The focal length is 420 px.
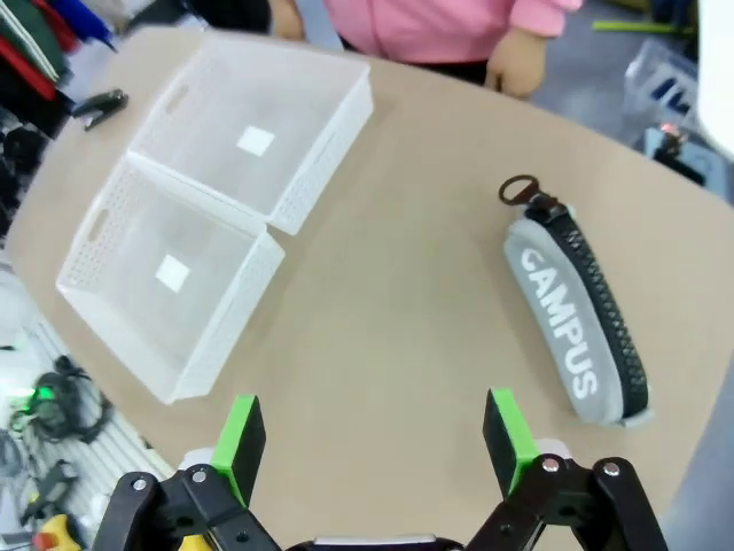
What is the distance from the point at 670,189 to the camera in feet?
1.248

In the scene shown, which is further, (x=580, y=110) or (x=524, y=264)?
(x=580, y=110)

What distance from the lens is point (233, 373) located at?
1.482 ft

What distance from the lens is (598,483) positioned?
0.271ft

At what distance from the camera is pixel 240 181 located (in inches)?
20.36

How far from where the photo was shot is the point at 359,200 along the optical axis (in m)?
0.467

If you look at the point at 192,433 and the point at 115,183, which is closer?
the point at 192,433

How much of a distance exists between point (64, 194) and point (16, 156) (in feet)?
8.225

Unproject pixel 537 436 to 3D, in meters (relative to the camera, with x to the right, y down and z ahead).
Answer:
(0.162, 0.146, 0.358)

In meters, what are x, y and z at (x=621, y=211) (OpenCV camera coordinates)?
(0.275, -0.078, 0.390)

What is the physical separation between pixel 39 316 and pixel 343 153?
83.4 cm

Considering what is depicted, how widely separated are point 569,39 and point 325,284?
1.753 m

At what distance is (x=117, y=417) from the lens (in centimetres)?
64.2

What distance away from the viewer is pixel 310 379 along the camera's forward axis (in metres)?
0.428

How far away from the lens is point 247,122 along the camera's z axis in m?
0.542

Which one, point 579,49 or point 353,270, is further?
point 579,49

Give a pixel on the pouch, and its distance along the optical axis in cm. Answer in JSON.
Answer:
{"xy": [575, 333], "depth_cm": 33.6}

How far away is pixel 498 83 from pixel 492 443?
1.924 ft
